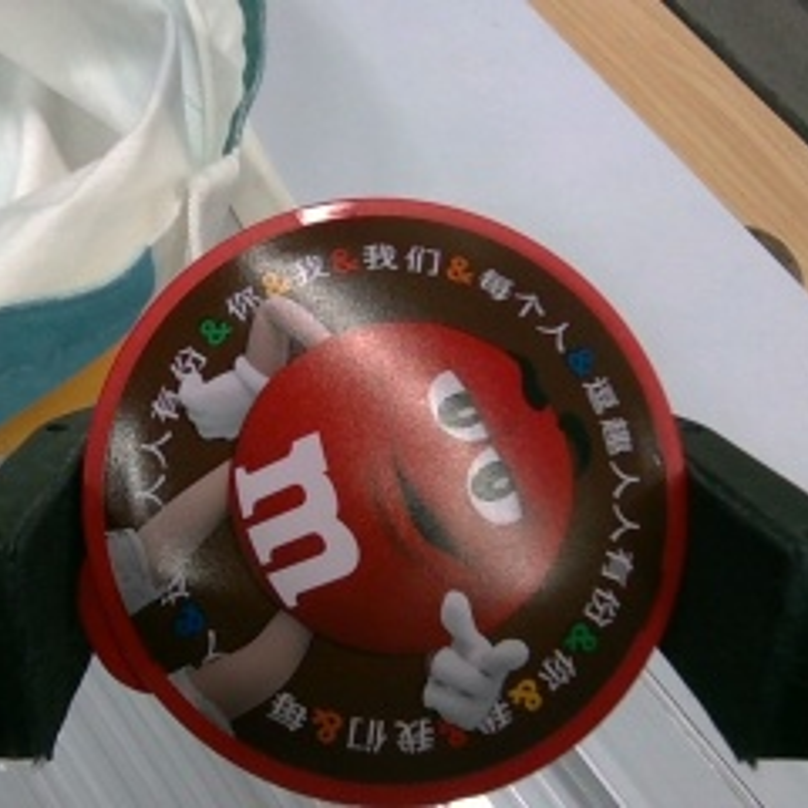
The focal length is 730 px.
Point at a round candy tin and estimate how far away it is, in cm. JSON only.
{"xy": [385, 473], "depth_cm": 8.0}
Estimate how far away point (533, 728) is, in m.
0.078
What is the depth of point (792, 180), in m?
0.370
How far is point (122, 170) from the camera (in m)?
0.194
